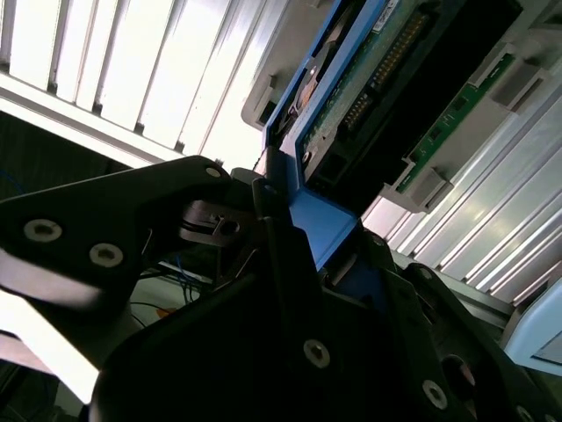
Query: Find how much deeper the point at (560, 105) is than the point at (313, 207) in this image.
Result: Around 0.185 m.
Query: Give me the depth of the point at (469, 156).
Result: Around 0.324 m.
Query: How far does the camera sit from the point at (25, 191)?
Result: Around 1.323 m.
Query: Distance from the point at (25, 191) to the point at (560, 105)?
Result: Around 1.594 m.
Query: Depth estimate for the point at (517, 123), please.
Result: Around 0.313 m.
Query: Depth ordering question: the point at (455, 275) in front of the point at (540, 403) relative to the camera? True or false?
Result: False.
